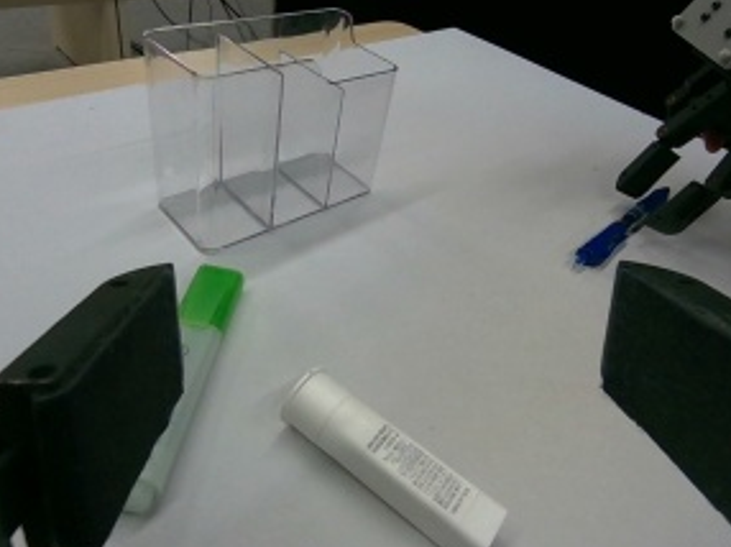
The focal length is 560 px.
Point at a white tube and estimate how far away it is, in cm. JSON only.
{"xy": [451, 509], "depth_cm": 18.9}
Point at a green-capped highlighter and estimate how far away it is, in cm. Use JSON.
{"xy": [215, 285], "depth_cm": 26.6}
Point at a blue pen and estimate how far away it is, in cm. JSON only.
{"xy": [599, 246], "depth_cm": 34.7}
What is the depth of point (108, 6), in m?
1.597
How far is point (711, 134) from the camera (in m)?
0.370
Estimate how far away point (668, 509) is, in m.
0.224
